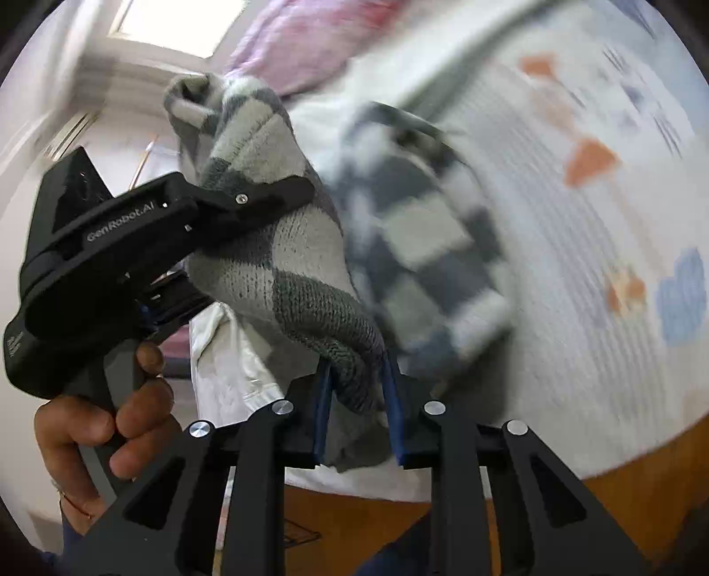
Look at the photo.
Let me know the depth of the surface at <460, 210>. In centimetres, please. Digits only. 21.7
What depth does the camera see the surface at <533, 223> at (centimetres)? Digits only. 17.5
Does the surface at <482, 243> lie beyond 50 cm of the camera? Nope.
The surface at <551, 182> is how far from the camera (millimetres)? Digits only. 161
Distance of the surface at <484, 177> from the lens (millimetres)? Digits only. 208
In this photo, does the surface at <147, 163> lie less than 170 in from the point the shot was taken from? Yep.
